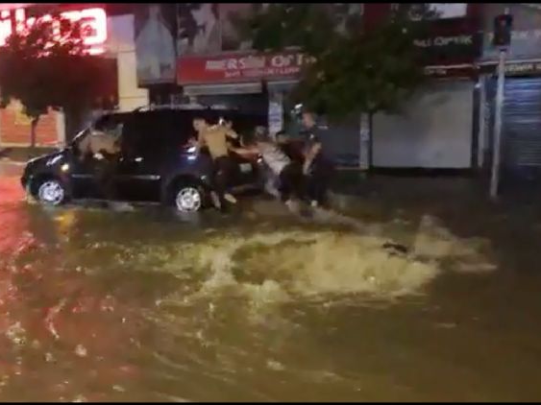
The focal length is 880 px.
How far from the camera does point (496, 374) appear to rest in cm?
607

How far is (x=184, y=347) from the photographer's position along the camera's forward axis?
22.5 feet

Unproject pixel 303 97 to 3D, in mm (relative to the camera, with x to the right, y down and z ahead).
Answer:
(634, -2045, 17199)

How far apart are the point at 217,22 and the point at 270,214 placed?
5642mm

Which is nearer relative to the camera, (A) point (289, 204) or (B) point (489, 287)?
(B) point (489, 287)

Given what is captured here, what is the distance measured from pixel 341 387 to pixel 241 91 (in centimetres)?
1608

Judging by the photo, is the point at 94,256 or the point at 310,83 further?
the point at 310,83

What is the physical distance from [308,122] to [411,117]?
16.9 ft

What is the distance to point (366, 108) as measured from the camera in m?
16.9

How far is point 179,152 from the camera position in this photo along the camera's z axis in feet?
46.9

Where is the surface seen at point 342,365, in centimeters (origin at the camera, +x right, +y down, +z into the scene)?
(52, 117, 634)

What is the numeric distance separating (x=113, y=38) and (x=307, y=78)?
9.04m

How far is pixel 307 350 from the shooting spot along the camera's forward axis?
671 centimetres

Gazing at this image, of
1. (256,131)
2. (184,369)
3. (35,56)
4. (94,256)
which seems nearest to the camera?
(184,369)

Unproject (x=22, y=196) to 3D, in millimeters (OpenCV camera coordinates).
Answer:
(-4895, -123, 17314)

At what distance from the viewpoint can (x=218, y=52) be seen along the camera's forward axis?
2128 centimetres

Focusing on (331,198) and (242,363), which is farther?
(331,198)

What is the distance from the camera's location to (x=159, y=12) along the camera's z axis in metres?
11.1

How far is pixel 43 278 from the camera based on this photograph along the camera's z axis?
31.2 ft

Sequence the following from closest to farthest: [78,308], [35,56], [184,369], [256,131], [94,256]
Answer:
[184,369] → [78,308] → [94,256] → [256,131] → [35,56]

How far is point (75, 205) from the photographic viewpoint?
15.6 metres

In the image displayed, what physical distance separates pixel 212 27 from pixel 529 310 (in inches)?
539

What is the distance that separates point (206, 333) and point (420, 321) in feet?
6.00
